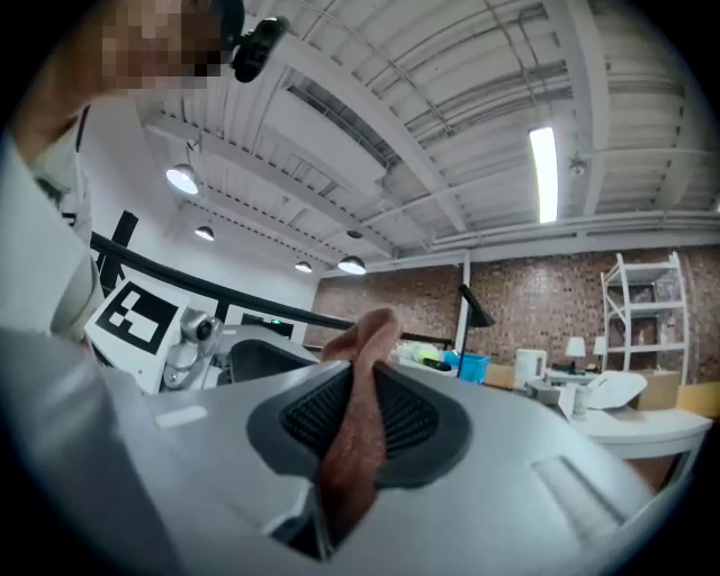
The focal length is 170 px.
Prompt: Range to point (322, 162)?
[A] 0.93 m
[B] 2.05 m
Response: B

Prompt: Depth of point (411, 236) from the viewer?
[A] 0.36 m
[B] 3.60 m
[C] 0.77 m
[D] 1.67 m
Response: B

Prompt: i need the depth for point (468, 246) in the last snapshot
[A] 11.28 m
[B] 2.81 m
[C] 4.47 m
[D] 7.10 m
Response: B

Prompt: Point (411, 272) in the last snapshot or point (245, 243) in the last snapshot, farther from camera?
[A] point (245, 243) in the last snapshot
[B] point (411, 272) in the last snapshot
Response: A

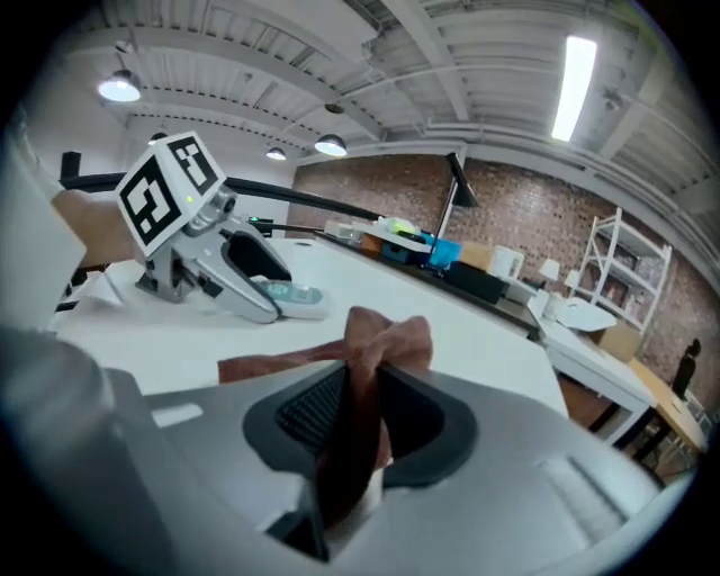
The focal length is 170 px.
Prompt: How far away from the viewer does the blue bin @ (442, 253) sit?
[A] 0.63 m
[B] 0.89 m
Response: B

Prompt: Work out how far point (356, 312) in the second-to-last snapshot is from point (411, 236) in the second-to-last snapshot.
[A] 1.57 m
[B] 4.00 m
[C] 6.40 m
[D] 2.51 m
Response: D

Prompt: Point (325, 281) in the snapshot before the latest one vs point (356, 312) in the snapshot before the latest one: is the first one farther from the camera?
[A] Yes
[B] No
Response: A

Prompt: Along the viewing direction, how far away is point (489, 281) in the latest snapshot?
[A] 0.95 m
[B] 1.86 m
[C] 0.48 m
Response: C

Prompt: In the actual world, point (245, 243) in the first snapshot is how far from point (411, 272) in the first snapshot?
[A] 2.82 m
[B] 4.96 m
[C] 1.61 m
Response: B

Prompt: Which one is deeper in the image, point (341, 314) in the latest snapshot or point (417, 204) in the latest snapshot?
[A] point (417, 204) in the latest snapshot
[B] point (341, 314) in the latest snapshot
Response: A

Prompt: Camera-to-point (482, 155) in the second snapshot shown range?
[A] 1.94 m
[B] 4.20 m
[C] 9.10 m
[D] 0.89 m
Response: A

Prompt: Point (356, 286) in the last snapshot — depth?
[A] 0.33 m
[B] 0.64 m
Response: A

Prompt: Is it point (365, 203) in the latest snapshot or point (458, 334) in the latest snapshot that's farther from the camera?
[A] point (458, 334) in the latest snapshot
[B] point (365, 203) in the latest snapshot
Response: B

